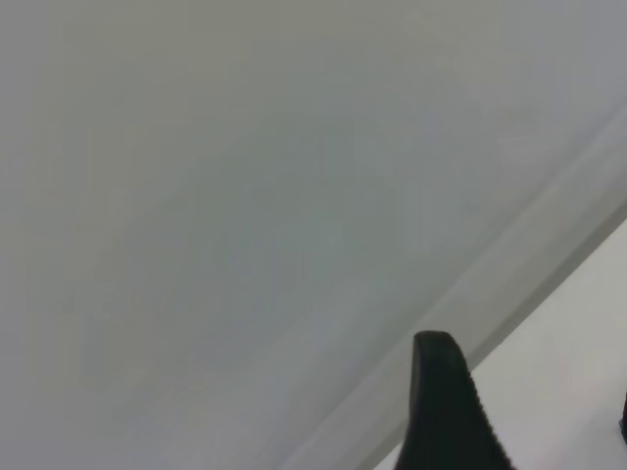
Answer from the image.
[INFO] estimated depth of pixel [576, 32]: 46.7 cm
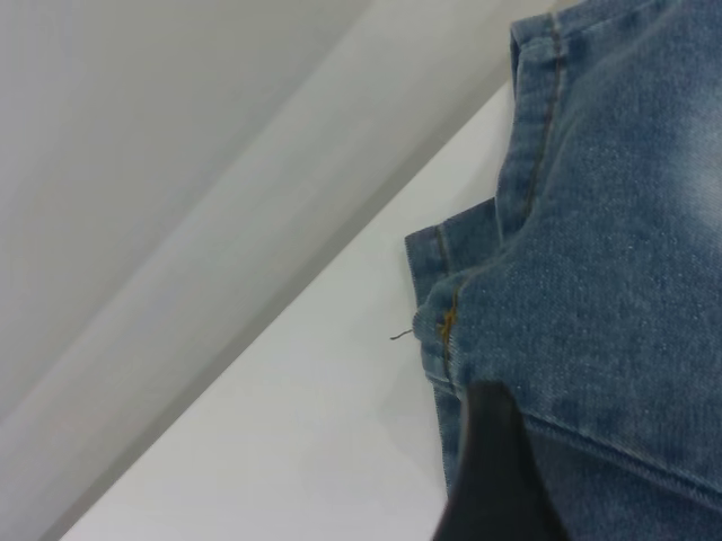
[INFO] estimated depth of pixel [367, 389]: 30.5 cm
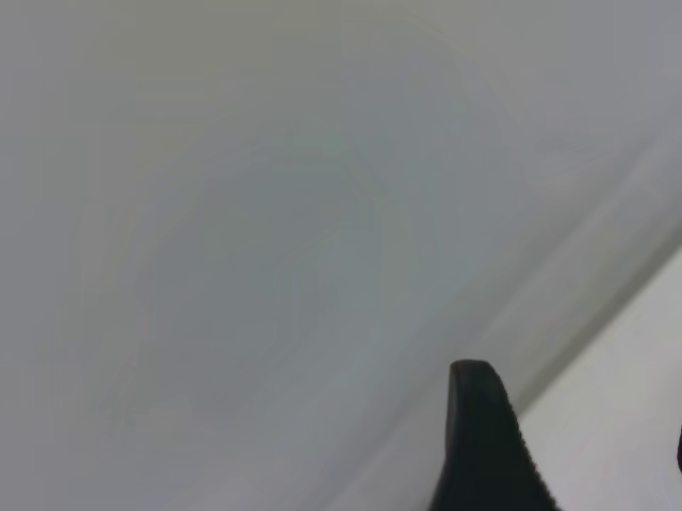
[INFO] estimated depth of pixel [622, 58]: 44.3 cm
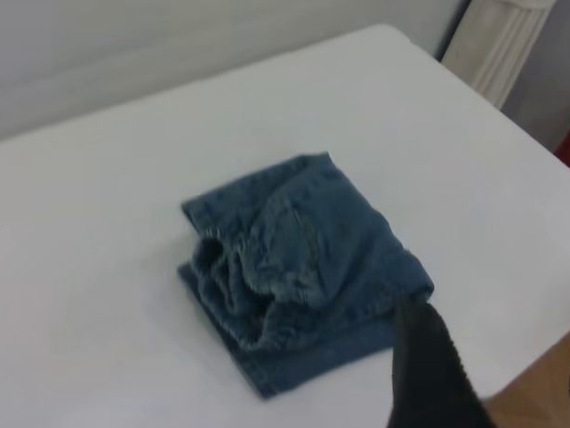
[INFO] estimated depth of pixel [132, 204]: 72.0 cm
